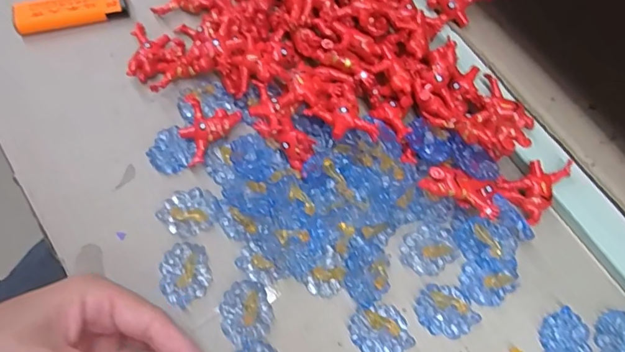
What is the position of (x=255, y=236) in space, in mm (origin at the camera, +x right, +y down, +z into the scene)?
(-37, 38, 307)

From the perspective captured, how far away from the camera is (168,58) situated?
343 millimetres

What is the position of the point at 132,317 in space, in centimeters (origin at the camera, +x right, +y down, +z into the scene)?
(-8.6, 6.8, 23.0)

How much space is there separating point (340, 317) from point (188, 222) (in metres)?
0.115

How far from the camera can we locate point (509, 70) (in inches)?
13.91

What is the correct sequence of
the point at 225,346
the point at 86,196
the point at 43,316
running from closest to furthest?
1. the point at 43,316
2. the point at 225,346
3. the point at 86,196

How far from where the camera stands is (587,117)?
0.335 metres

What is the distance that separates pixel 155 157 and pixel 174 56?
0.246 ft

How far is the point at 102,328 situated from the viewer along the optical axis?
0.234 metres

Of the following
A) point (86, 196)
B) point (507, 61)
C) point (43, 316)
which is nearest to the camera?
point (43, 316)

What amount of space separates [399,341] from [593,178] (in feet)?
0.561

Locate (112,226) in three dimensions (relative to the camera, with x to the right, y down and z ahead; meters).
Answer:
(-0.130, 0.033, 0.312)

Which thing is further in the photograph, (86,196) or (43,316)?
(86,196)

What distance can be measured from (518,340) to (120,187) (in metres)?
0.275

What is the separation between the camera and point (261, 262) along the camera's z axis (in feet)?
0.961

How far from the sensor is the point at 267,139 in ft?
1.069

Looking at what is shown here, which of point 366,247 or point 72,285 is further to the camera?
point 366,247

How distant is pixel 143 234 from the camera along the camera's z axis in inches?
12.31

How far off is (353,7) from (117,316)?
9.40 inches

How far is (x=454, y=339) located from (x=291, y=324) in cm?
10.2

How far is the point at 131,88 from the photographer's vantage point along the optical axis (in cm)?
34.9

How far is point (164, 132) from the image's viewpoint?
1.097 ft
